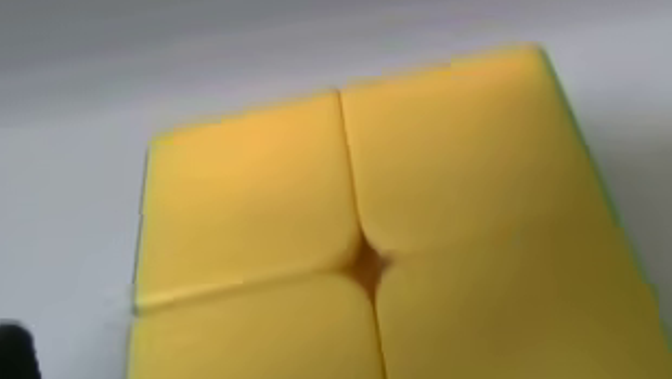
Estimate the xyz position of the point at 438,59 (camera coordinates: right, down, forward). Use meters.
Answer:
(0.024, -0.031, 0.165)

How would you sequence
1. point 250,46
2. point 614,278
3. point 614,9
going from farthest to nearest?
1. point 250,46
2. point 614,9
3. point 614,278

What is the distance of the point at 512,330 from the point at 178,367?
3.4cm

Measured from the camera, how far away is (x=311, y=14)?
184 mm

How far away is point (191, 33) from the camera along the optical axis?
0.191 meters

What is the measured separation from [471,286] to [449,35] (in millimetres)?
106

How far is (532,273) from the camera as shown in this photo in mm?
74

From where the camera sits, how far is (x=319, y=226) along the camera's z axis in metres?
0.081

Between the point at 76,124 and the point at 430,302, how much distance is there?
13.2cm

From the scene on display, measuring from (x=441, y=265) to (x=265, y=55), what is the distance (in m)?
0.115

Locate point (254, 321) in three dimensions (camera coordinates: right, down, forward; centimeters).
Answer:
(-0.8, 1.4, 7.6)

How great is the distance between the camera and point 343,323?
74mm

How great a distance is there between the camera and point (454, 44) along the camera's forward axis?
0.546ft

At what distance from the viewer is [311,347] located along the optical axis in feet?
0.242

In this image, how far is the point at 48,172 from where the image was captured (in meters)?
0.172

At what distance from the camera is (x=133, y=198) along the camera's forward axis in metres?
0.162

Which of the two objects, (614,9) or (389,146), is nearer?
(389,146)

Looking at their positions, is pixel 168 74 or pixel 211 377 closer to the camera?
pixel 211 377

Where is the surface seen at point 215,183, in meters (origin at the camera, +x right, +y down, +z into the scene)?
(-0.015, -0.001, 0.088)

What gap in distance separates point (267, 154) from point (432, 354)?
0.033m

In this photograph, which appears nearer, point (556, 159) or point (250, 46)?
point (556, 159)

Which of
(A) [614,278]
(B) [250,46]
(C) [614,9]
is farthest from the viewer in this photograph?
(B) [250,46]

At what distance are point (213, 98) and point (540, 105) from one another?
104 mm
